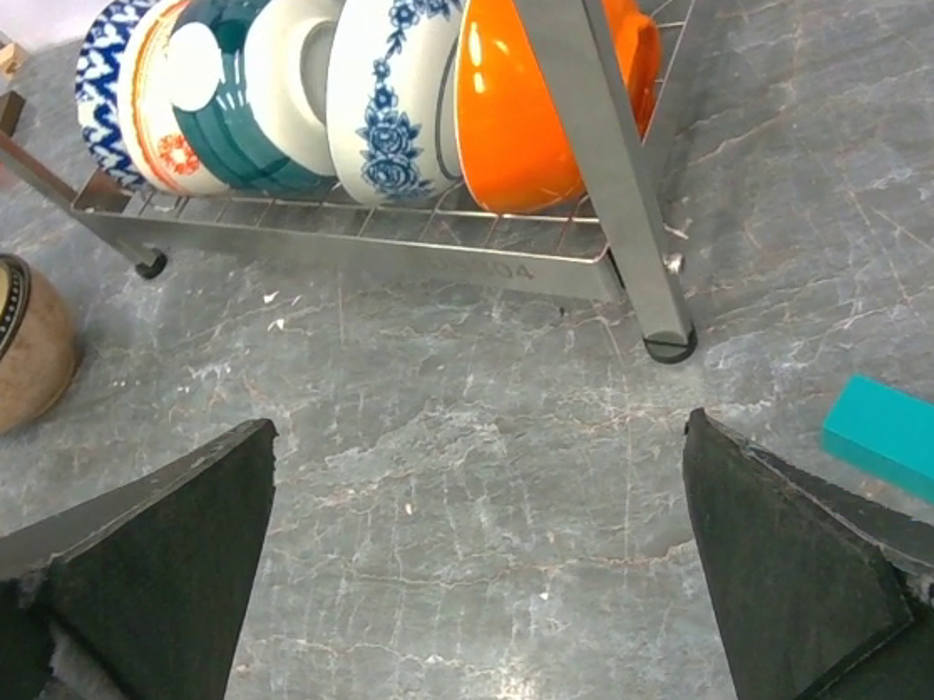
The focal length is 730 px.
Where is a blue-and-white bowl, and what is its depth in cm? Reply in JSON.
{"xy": [106, 39], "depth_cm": 38.6}
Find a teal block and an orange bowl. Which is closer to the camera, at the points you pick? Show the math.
Teal block: at (899, 437), depth ~ 25.0 cm
Orange bowl: at (516, 153), depth ~ 27.9 cm
Comparison: 25.0 < 27.9
Closer: teal block
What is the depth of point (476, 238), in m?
0.398
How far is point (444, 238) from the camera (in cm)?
41.0
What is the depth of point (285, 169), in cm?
36.7
